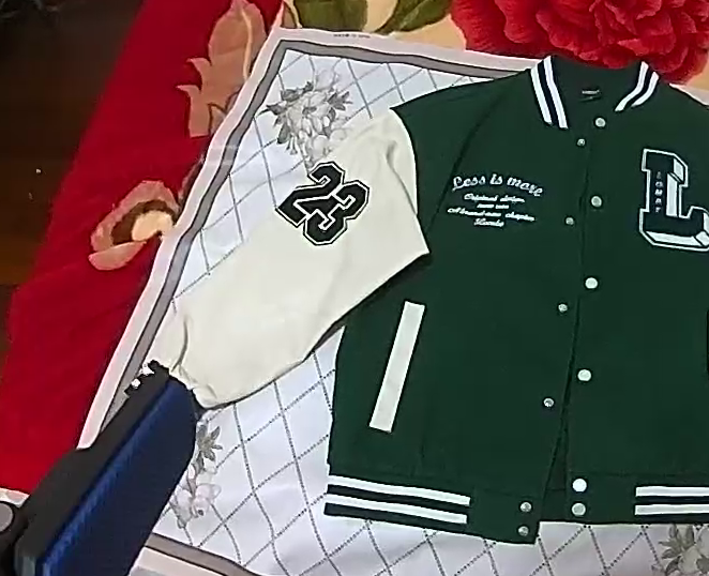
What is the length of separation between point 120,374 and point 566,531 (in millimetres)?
520

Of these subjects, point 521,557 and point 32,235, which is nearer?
point 521,557

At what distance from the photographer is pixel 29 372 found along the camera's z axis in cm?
76.3

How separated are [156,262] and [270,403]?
24.4 cm

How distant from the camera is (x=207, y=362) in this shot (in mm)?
731

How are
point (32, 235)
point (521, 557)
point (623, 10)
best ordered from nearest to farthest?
point (521, 557), point (623, 10), point (32, 235)

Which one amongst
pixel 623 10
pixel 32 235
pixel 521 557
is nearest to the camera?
pixel 521 557

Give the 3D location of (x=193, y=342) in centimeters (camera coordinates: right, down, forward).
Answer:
(-18.8, 6.6, 74.6)

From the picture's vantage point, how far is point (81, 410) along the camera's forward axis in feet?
2.41

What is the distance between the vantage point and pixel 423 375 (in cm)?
68.7

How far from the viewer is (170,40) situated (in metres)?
0.97

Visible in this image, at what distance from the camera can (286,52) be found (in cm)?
93.1

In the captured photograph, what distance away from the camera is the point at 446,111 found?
82.0 centimetres

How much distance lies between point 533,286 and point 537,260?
0.107ft

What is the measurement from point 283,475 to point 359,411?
10.6cm

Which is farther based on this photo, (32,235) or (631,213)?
(32,235)

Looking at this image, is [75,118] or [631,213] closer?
[631,213]

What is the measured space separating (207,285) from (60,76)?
115.7cm

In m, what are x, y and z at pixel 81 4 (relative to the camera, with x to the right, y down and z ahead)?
(-0.844, -0.795, 1.701)

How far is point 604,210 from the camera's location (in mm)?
728

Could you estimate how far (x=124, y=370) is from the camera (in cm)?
74.6

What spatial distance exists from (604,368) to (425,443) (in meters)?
0.20

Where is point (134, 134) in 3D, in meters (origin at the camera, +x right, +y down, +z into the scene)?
(-0.328, -0.212, 0.904)
